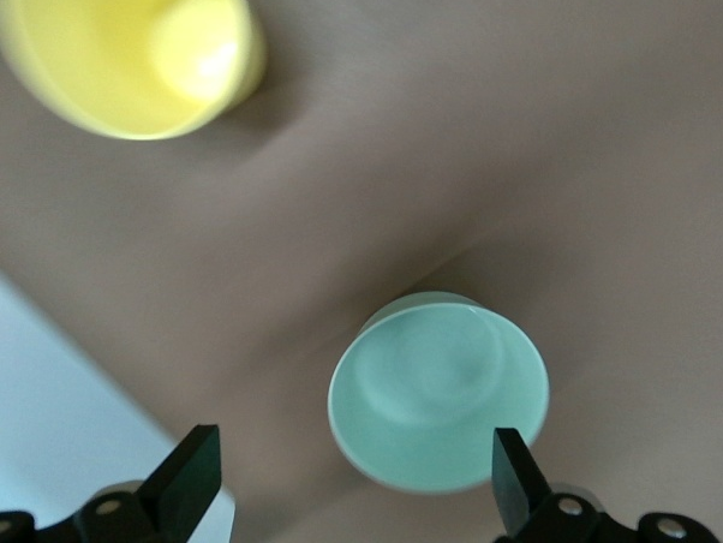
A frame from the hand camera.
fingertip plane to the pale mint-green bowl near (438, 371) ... 13 centimeters.
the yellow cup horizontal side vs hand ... Left.
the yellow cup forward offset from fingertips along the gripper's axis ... 6 centimeters.
